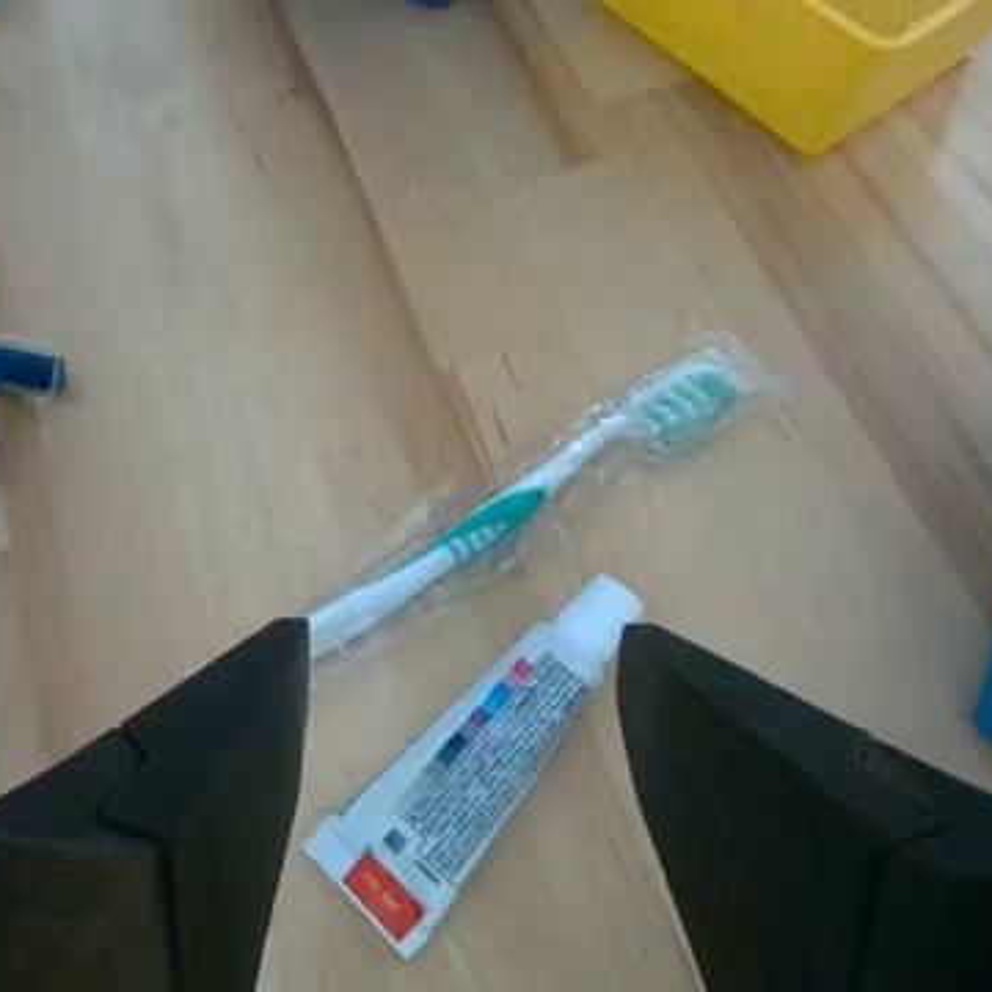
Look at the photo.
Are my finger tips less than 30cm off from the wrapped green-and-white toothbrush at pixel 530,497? Yes.
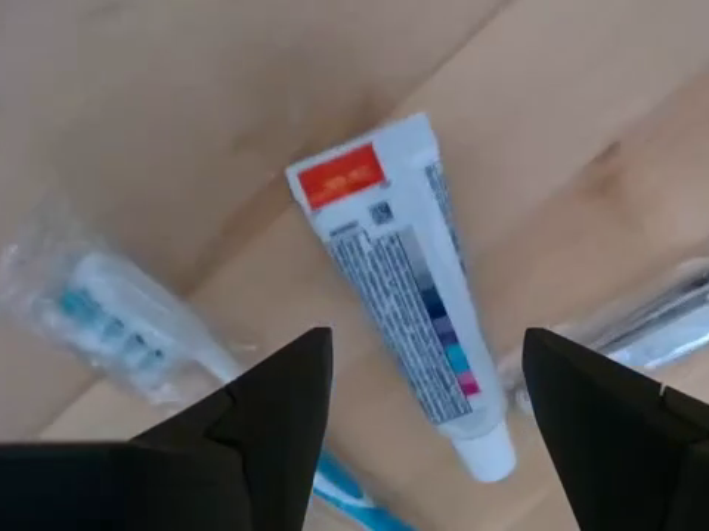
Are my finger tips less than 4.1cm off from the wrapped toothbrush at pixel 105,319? No.
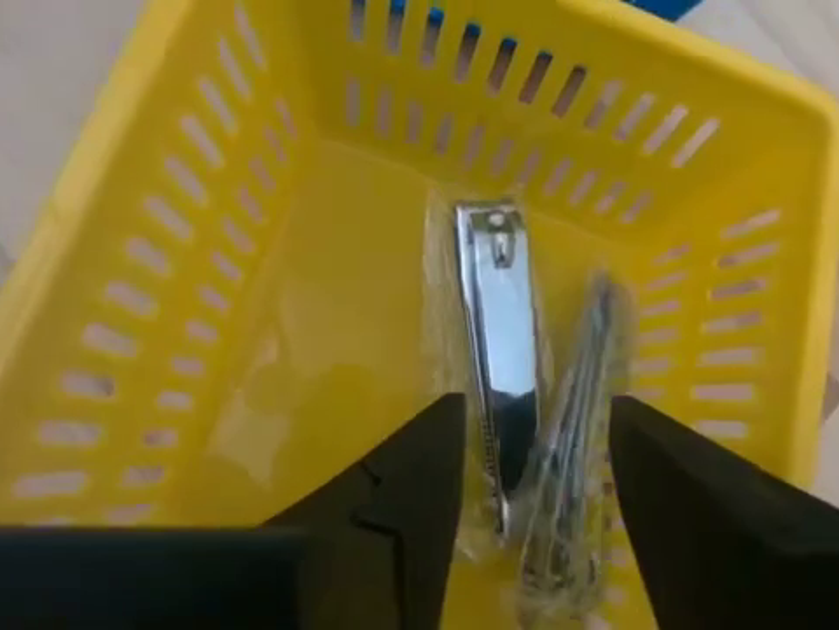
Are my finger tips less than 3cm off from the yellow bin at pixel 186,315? No.
